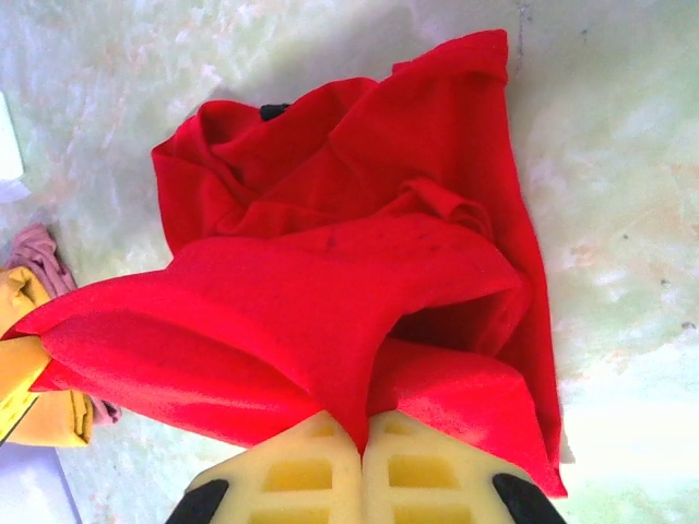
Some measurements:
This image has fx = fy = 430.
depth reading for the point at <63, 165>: 41.7 centimetres.
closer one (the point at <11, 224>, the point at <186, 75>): The point at <186, 75>.
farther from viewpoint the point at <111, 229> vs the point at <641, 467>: The point at <111, 229>.
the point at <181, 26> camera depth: 28.5 centimetres.
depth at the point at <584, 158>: 17.3 centimetres.
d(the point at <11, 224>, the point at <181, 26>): 40.6 centimetres.
